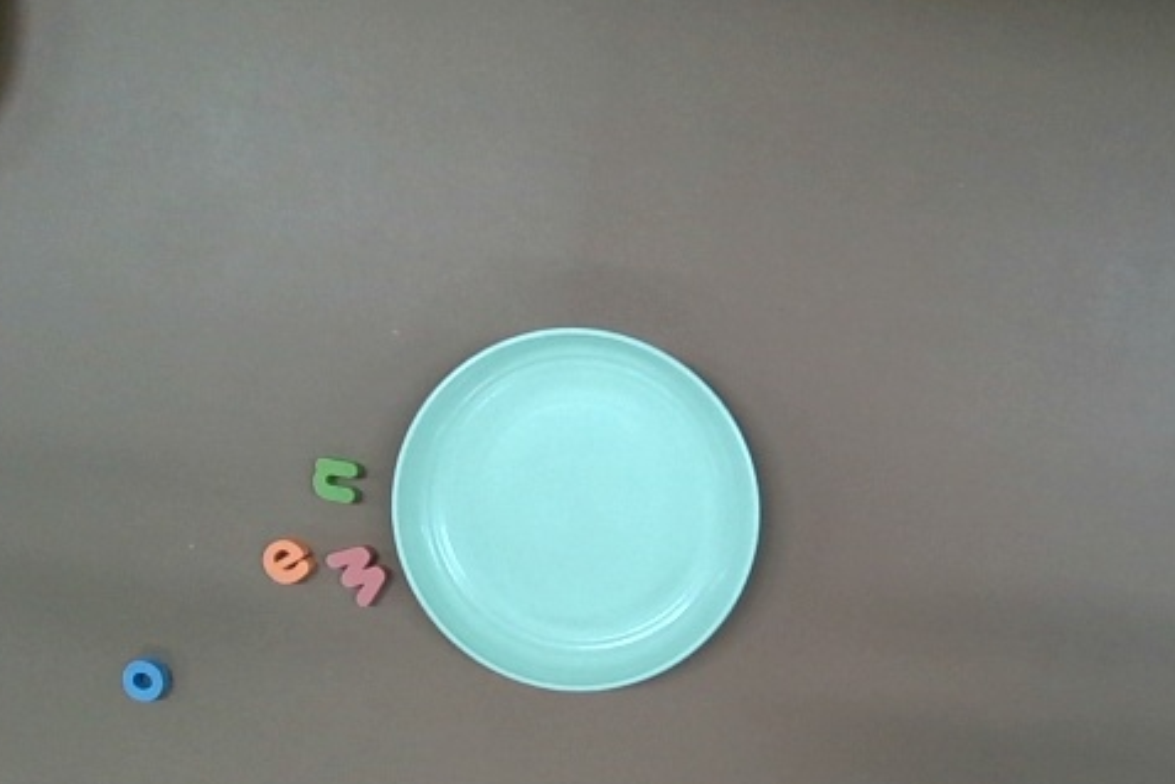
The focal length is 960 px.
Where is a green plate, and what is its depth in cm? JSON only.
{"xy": [577, 491], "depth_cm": 53.2}
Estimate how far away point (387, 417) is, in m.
0.537
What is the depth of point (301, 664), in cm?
56.3
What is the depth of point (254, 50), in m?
0.507
